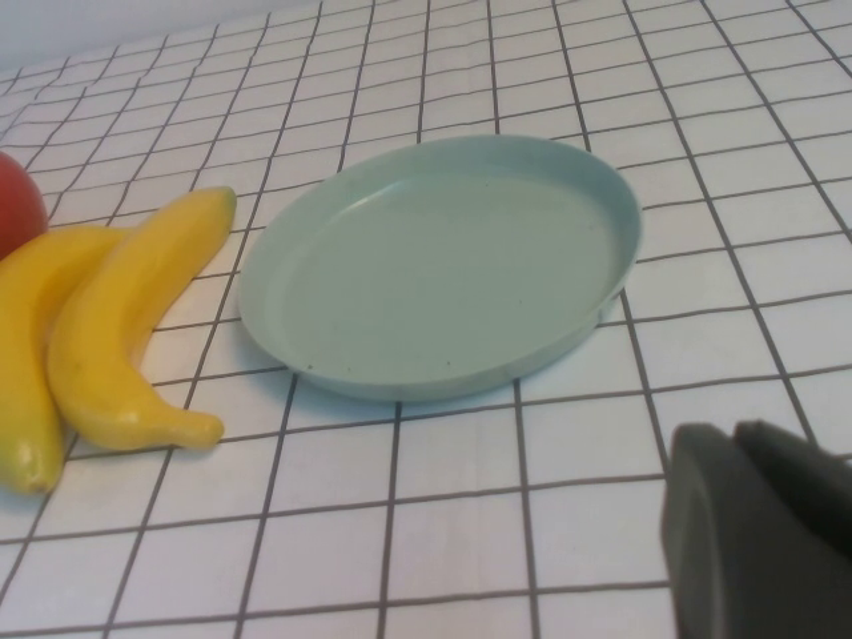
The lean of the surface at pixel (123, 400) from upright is 65°.
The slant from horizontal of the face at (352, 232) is 1°.
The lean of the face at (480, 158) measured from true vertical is 47°.
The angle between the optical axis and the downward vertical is 51°.
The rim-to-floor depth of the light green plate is 0.6 inches.
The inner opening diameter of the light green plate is 7.5 inches.
